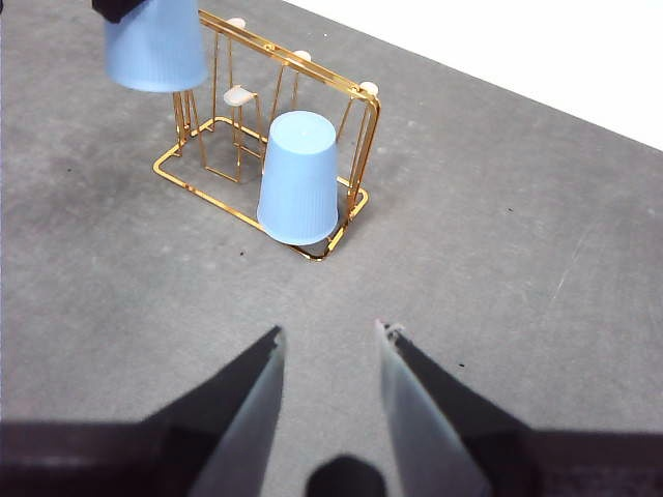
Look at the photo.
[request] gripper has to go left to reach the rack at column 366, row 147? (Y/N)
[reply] N
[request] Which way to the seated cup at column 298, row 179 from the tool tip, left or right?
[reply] left
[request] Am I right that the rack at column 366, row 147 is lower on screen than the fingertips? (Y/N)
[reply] N
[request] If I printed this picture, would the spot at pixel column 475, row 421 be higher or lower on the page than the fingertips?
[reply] lower
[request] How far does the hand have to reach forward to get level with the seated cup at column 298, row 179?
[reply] 27.3 centimetres
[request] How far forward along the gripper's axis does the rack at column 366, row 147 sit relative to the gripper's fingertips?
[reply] 32.6 centimetres
